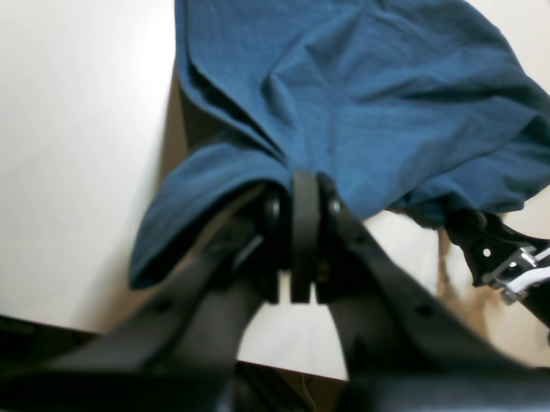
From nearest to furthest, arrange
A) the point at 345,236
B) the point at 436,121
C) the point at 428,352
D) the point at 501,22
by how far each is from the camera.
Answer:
the point at 428,352, the point at 345,236, the point at 436,121, the point at 501,22

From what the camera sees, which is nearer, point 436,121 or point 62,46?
point 62,46

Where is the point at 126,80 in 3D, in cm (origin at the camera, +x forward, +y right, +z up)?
(22.9, -10.5, 9.0)

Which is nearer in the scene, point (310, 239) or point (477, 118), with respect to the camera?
point (310, 239)

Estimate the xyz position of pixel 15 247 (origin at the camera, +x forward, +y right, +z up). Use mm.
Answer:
(199, -160, -26)

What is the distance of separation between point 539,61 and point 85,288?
26.36 inches

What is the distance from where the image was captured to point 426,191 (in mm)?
291

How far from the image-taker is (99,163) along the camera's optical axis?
0.220 m

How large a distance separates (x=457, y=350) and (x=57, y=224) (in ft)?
0.763

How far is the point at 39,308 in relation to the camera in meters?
0.202

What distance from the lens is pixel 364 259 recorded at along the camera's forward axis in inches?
2.99

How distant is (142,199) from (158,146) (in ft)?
0.134

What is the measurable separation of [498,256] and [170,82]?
1.089 ft

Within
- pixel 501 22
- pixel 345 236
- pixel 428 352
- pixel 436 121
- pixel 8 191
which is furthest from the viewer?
pixel 501 22

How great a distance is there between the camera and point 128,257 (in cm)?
22.3

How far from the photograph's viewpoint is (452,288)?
1.170 feet

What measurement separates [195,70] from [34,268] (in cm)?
16.3

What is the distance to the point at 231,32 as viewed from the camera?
0.744ft

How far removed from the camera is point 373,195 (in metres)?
0.250

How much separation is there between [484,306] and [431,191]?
20.9 centimetres

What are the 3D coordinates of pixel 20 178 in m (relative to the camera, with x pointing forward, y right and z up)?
(0.202, -0.158, 0.017)

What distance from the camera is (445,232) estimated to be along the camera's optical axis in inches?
13.92

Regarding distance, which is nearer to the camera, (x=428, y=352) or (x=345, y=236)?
(x=428, y=352)
